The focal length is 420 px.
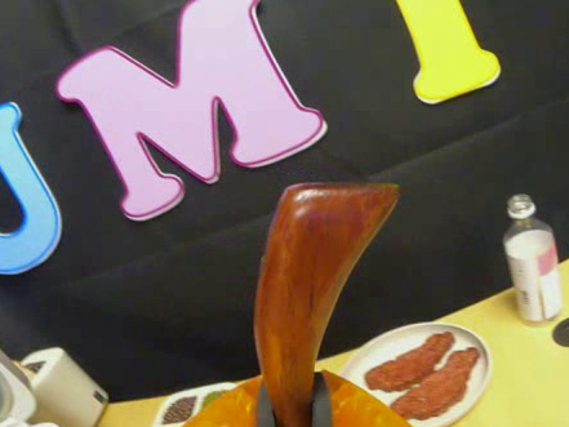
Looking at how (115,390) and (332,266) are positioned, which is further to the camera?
(115,390)

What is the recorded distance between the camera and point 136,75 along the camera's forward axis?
22.94 inches

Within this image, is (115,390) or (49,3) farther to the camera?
(115,390)

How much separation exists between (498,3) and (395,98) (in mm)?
278

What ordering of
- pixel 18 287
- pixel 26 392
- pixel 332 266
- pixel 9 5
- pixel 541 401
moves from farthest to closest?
pixel 18 287, pixel 9 5, pixel 26 392, pixel 541 401, pixel 332 266

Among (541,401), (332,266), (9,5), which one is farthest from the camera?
(9,5)

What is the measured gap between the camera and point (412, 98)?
59.8 cm

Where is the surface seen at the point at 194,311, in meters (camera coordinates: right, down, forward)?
(-0.162, 0.201, 0.714)

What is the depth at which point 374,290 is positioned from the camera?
700 millimetres

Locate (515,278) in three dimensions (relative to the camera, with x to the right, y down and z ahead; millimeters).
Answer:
(276, 91, 439)

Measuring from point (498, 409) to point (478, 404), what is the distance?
2.8 cm

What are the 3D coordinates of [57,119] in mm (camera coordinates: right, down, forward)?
(-378, -172, 599)

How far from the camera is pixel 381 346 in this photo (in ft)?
1.77

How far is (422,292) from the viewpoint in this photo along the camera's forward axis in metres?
0.70

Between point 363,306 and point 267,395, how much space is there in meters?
0.62

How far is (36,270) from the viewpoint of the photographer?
2.229ft

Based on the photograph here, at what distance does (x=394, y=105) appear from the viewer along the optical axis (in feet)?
1.98

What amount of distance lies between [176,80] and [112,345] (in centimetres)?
57.3

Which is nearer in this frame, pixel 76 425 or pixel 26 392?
pixel 26 392

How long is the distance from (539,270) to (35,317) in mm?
869

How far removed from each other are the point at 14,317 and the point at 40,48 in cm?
60.1

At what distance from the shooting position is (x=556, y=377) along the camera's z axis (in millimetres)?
356

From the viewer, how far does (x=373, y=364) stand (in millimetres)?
520
